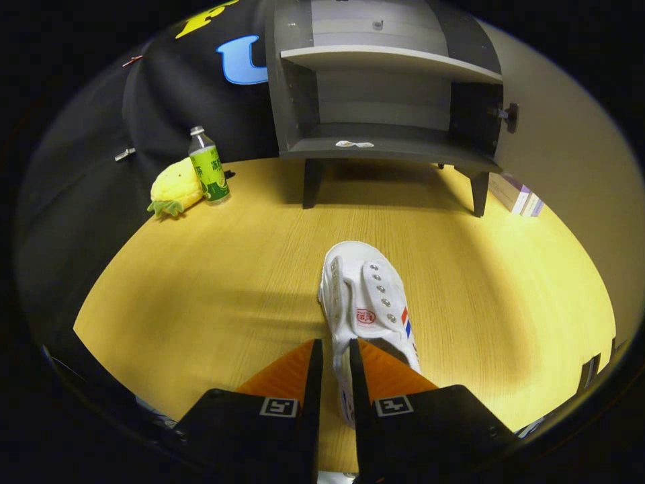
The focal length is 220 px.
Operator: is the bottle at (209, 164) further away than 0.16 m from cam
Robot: Yes
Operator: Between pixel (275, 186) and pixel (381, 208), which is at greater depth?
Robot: Pixel (275, 186)
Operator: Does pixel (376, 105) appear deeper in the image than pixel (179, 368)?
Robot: Yes
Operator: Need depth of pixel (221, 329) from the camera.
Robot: 0.227 m
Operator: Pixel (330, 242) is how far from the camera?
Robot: 0.323 m
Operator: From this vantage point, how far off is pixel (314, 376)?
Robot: 0.089 m
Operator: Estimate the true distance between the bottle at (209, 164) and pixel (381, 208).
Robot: 0.354 m
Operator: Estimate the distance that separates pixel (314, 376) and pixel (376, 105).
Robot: 0.610 m
